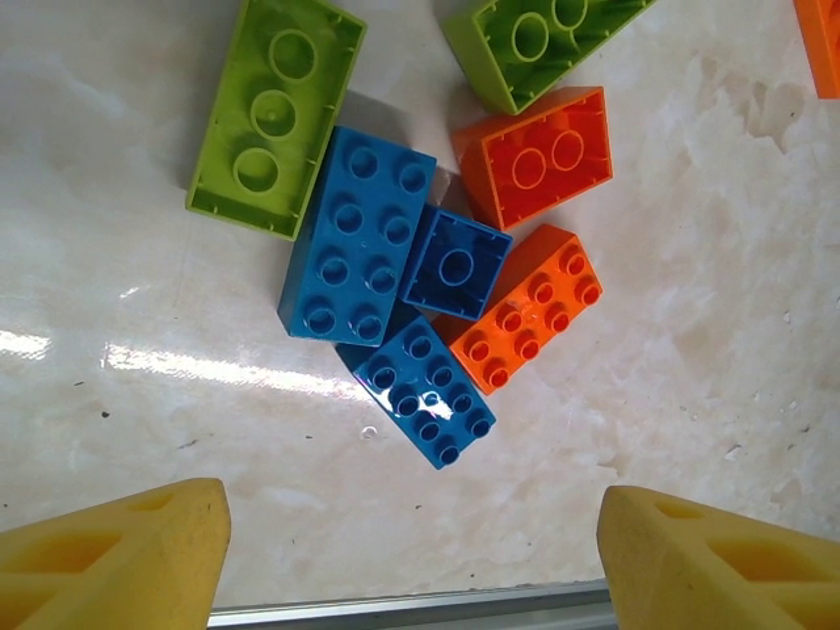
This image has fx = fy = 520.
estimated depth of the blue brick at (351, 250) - 16 centimeters
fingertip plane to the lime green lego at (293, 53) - 9 centimeters
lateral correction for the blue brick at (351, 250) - left
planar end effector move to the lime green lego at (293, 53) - left by 3 centimeters, up by 8 centimeters
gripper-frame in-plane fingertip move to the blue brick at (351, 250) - left by 2 centimeters, up by 2 centimeters
